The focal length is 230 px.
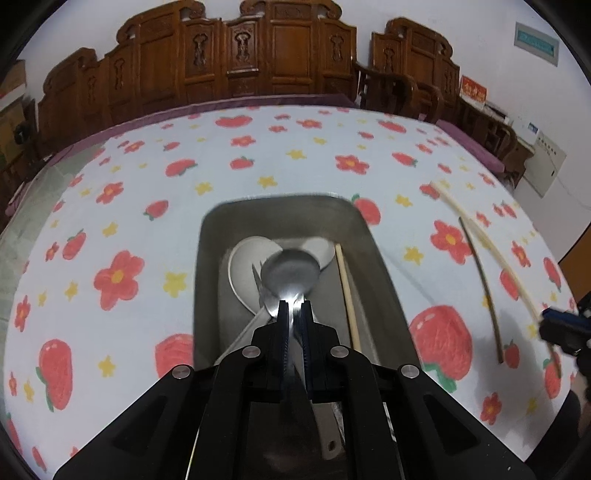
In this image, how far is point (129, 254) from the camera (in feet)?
0.65

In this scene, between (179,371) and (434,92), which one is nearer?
(179,371)

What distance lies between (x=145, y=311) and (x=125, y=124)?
1197 millimetres

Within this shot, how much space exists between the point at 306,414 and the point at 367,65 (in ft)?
4.88

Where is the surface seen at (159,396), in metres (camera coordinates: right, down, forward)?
(-0.043, 0.046, 0.051)

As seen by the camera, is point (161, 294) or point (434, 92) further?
point (434, 92)

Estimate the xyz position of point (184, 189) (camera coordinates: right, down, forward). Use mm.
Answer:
(-145, -81, 265)

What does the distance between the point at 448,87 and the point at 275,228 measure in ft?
5.47

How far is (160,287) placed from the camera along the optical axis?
179 mm

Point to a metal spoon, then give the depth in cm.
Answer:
(290,273), 14.1 cm

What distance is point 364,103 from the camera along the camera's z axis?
871 millimetres

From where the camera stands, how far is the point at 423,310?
18.1 centimetres

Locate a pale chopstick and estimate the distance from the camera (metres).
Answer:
[347, 295], 0.179 metres

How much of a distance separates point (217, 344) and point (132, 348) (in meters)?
0.08

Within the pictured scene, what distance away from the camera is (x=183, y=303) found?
17.2 centimetres

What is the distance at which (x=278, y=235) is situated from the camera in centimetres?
20.3

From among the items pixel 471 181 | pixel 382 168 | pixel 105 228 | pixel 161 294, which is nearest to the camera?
pixel 161 294

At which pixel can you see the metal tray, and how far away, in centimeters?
[207,277], 14.9 centimeters

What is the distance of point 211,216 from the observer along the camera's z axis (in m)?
0.16

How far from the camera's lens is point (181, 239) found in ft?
0.70
